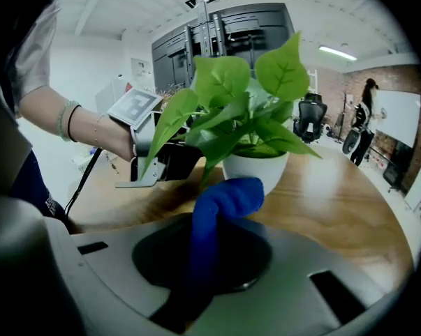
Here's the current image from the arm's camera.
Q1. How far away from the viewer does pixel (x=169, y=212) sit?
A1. 16.4 cm

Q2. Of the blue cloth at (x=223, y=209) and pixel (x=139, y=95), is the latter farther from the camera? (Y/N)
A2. Y

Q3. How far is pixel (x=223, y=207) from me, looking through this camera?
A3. 9.8 cm

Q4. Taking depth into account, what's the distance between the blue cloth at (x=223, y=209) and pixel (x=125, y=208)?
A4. 20.3 cm

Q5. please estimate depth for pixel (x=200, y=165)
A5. 28.1 cm

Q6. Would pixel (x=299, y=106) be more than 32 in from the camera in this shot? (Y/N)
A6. Y

